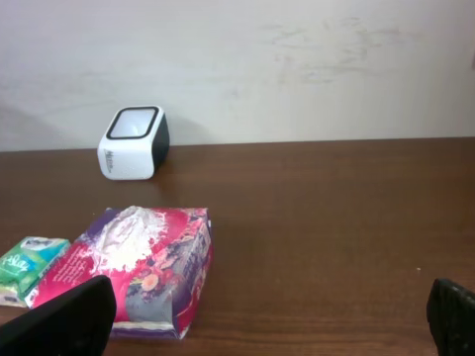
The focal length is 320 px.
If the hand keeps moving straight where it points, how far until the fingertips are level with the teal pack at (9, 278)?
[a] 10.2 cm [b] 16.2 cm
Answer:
b
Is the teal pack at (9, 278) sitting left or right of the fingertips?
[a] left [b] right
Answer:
a
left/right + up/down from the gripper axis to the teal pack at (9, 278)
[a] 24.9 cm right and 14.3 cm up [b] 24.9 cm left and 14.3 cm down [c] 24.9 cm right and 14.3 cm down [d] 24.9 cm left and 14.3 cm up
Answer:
b
